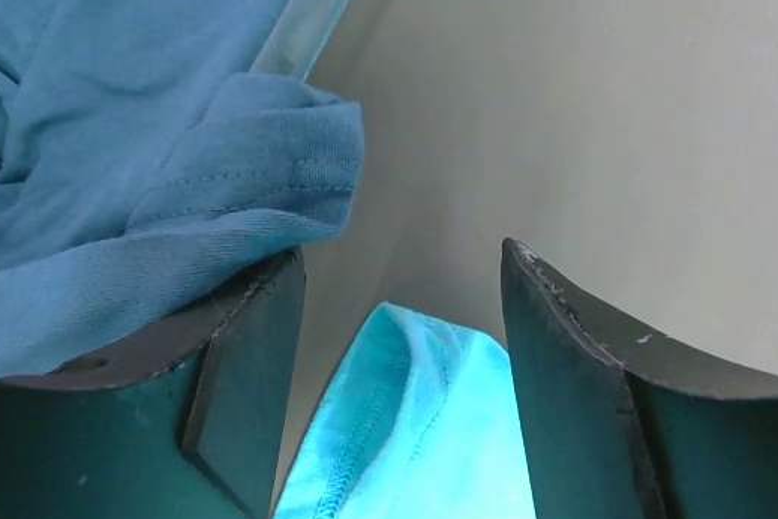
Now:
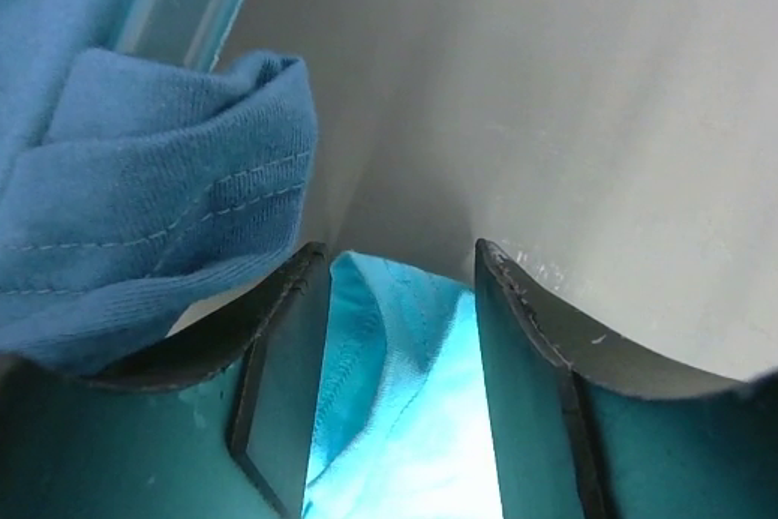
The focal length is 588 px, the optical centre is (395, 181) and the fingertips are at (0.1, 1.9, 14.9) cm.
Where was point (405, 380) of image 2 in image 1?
[427, 397]
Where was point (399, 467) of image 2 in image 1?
[424, 493]
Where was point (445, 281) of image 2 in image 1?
[466, 331]
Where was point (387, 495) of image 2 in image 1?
out of view
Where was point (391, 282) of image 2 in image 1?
[418, 325]
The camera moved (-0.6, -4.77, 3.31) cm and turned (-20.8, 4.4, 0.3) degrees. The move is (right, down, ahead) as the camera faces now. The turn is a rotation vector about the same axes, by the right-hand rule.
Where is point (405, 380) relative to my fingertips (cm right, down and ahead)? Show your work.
Same point in image 1: (427, 397)
Lens distortion: small
With the camera's turn undone = (427, 397) rotated by (20.8, -4.4, -0.3) degrees = (381, 174)
Shift in y = 174 - 380 = -206 px
Pixels from centre = 174 - 181 = -7 px
Depth = (focal length · move down - pixels from centre · move ahead) / shift = (588 · (-4.77) - (-7) · 3.31) / (-206) = (-2804.76 - (-23.17)) / (-206) = -2781.59 / (-206) = 13.5 cm
Right of the camera = (x - centre x) · depth / focal length = (405 - 395) · 13.5 / 588 = 0.2 cm
Down from the camera = (y - centre y) · depth / focal length = (380 - 181) · 13.5 / 588 = 4.6 cm
Offset = (right, down, depth) - fingertips = (0.2, 4.6, 13.5) - (0.1, 1.9, 14.9) = (0.1, 2.7, -1.4) cm
Would the fingertips close on that exact spot? maybe
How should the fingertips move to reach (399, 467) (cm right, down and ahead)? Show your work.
Same point in image 1: (424, 493)
Lens distortion: small
With the camera's turn undone = (424, 493) rotated by (20.8, -4.4, -0.3) degrees = (379, 255)
Shift in y = 255 - 467 = -212 px
Pixels from centre = 255 - 181 = 74 px
Depth = (focal length · move down - pixels from centre · move ahead) / shift = (588 · (-4.77) - 74 · 3.31) / (-212) = (-2804.76 - 244.94) / (-212) = -3049.7 / (-212) = 14.4 cm
Right of the camera = (x - centre x) · depth / focal length = (399 - 395) · 14.4 / 588 = 0.1 cm
Down from the camera = (y - centre y) · depth / focal length = (467 - 181) · 14.4 / 588 = 7.0 cm
Offset = (right, down, depth) - fingertips = (0.1, 7.0, 14.4) - (0.1, 1.9, 14.9) = (0.0, 5.1, -0.5) cm
Would the fingertips close on that exact spot? no
